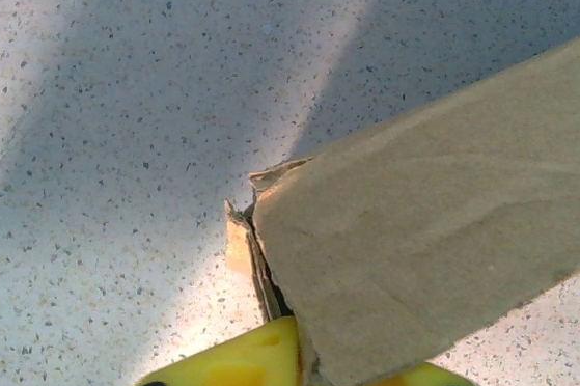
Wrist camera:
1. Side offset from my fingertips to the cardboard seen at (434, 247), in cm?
2.7 right
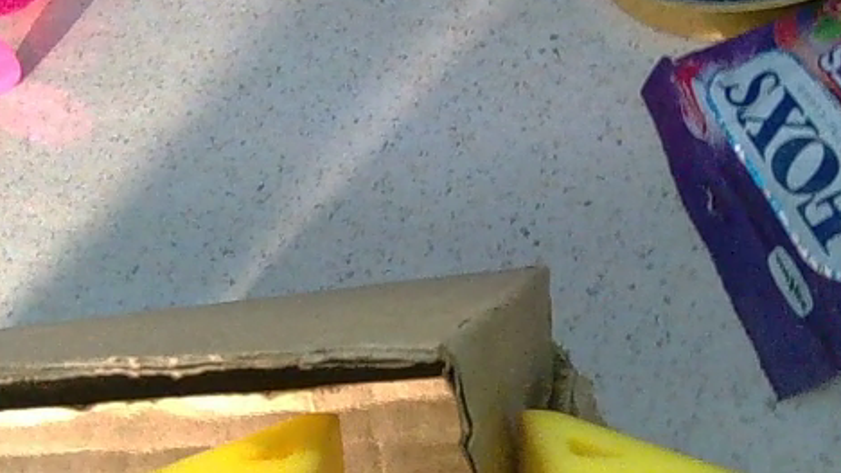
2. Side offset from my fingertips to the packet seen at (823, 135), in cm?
13.3 right
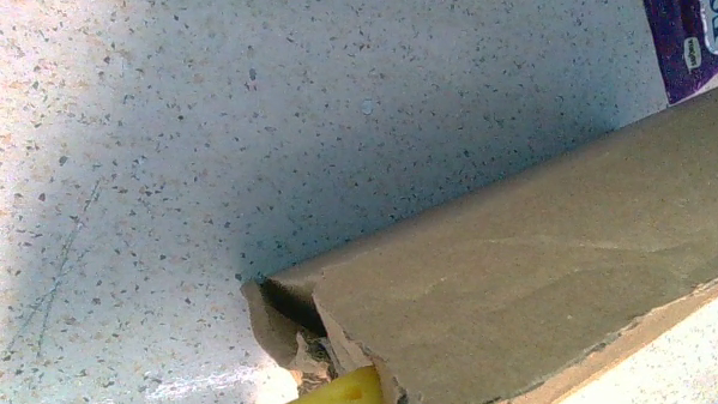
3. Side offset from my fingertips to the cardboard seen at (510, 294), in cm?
2.3 right
